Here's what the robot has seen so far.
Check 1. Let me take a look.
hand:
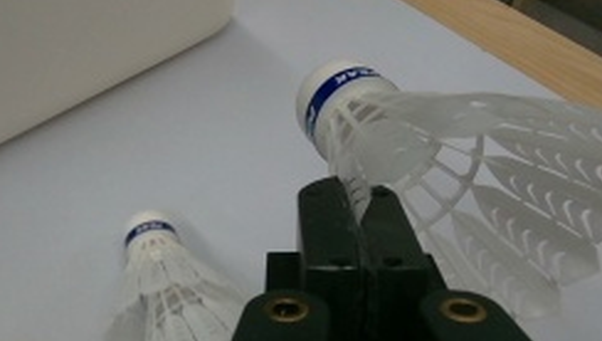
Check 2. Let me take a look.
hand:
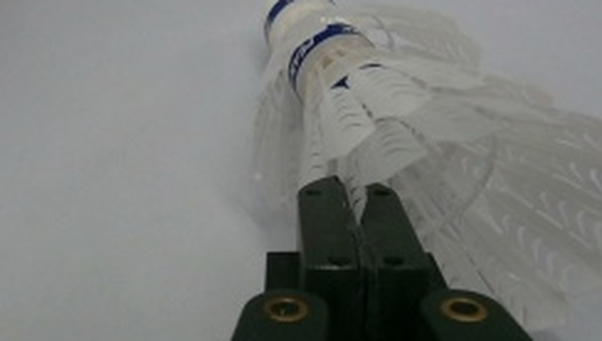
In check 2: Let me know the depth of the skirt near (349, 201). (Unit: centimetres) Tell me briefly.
9.5 cm from the camera.
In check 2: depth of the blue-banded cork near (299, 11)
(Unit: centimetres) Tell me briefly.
16.2 cm from the camera.
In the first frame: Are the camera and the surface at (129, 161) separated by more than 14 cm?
Yep.
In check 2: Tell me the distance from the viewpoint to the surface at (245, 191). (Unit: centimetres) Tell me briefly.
Maybe 15.5 cm.
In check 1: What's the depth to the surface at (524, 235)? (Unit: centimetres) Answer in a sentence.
I'd say 11.9 cm.
